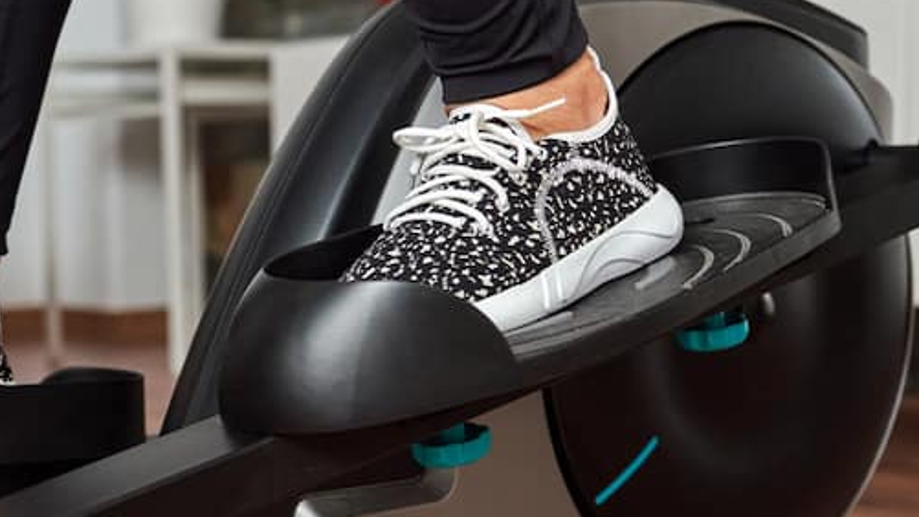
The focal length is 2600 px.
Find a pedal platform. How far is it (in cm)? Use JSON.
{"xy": [465, 352], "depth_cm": 125.6}
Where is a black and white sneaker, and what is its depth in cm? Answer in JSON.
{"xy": [521, 213], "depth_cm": 133.1}
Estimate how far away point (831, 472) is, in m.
1.64
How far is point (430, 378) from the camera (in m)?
1.25
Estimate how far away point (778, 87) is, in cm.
162.8
